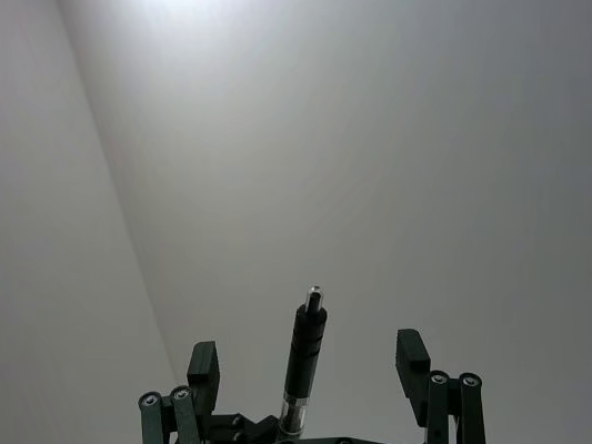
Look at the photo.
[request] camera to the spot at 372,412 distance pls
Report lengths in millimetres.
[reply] I'd estimate 631 mm.
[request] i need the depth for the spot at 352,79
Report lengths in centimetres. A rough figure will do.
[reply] Roughly 54 cm from the viewpoint.
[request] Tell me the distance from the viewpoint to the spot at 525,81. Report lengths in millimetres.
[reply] Approximately 422 mm.
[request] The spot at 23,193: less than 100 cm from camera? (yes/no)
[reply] yes
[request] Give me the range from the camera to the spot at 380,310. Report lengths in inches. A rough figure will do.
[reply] I'd say 23 in.
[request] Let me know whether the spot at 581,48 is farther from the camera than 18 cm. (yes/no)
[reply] yes
